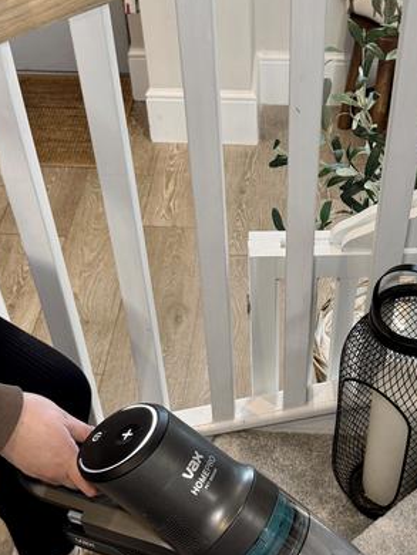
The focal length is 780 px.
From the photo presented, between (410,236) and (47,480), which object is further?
(410,236)

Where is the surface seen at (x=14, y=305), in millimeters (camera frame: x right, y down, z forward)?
(-567, 86, 2328)

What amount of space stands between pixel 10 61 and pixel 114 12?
2.39m

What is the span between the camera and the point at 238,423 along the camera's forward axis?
1.50m

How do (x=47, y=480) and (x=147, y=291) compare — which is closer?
(x=47, y=480)

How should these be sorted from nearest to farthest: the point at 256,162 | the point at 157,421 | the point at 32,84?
the point at 157,421
the point at 256,162
the point at 32,84

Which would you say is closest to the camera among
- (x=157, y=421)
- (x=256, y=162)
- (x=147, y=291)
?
(x=157, y=421)

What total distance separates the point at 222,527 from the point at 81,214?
2.01 metres

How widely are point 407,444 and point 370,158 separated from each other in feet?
1.85

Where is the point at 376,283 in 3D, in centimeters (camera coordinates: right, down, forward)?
(25, 1, 115)

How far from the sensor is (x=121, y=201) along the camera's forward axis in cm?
118

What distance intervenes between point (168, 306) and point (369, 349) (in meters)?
1.21

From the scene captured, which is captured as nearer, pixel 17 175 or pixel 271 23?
pixel 17 175

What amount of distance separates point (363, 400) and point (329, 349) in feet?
1.15

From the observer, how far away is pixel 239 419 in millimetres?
1495

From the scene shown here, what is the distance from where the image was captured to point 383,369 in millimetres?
1131

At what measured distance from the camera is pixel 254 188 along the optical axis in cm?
278

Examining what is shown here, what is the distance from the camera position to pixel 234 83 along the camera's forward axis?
2.88 m

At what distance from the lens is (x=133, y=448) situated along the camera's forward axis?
0.74 meters

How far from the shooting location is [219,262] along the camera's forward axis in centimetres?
123

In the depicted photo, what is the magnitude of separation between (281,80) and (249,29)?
38 cm

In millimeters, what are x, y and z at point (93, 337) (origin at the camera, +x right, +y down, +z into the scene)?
(-324, 174, 2216)

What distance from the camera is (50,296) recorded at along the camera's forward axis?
4.35ft
